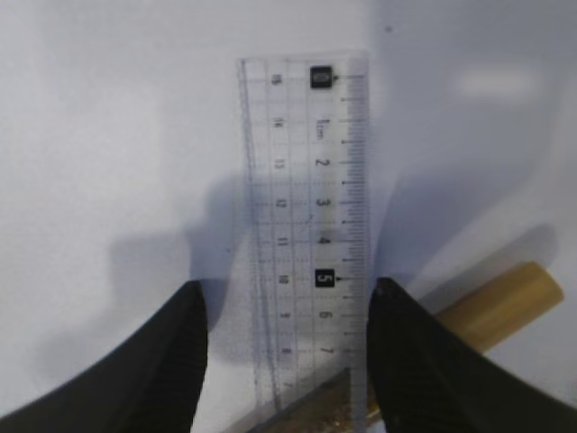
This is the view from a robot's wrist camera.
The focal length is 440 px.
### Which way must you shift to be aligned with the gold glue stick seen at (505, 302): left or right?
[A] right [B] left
A

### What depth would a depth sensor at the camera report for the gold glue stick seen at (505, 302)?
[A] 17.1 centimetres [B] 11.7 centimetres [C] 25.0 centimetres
B

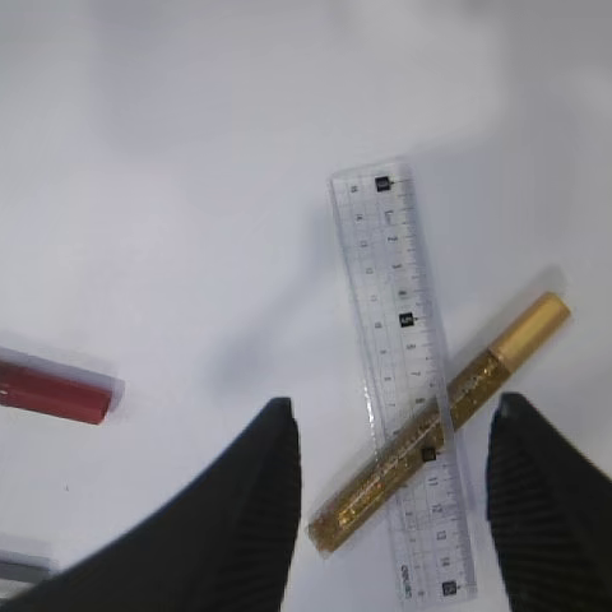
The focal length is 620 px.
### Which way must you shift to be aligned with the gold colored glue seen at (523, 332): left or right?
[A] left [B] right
B

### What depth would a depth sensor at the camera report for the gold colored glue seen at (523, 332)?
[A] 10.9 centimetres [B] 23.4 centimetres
B

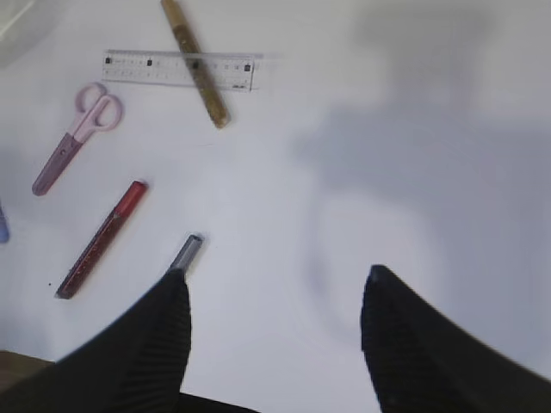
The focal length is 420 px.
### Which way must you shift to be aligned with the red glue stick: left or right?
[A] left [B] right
A

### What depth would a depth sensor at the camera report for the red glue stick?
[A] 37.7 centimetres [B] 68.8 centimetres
A

